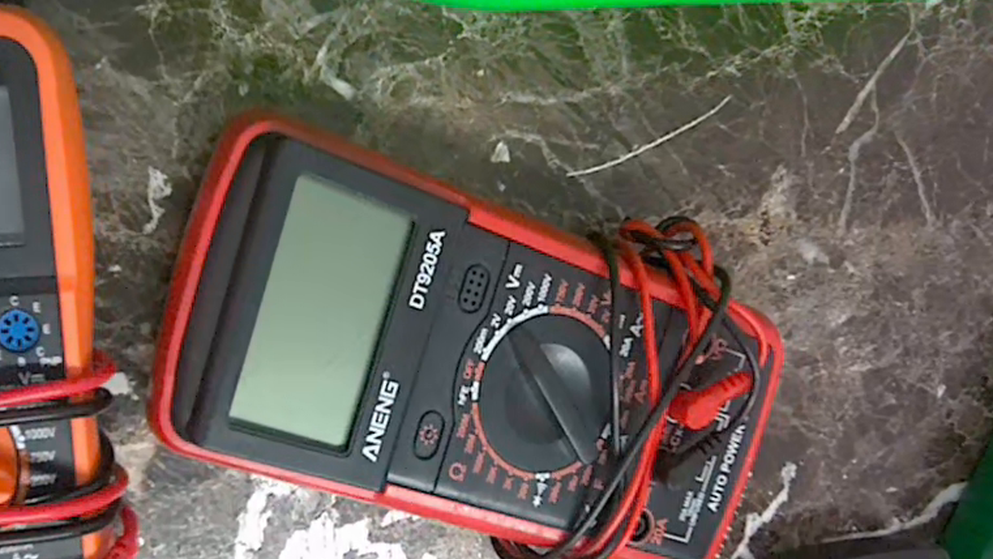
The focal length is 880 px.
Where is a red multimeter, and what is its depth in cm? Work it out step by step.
Location: (399, 357)
Edges: (428, 516), (506, 211)
Size in pixels = sqrt((506 - 428)**2 + (516 - 211)**2) = 315 px
Actual size ~ 8.3 cm
Distance = focal length * actual size / size in pixels = 880 * 8.3 / 315 = 23.2 cm
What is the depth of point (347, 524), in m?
0.277
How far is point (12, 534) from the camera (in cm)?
19.6
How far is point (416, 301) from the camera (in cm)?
23.6
